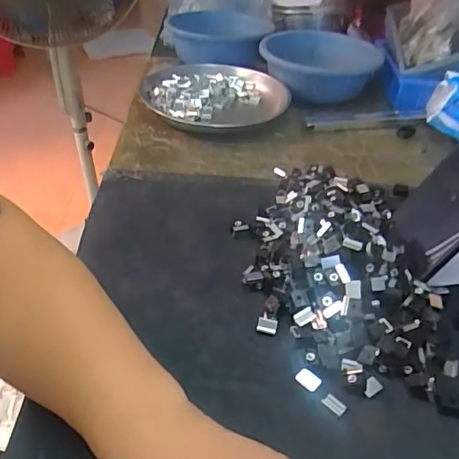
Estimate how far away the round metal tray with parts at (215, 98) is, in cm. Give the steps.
Edge pixels: (140, 98), (291, 98)
Actual size ≈ 23.5 cm
Size in the image = 291 − 140 = 151 px
Focal length ≈ 490 px
Distance = focal length × actual size / size in the image = 490 × 23.5 / 151 = 76.3 cm
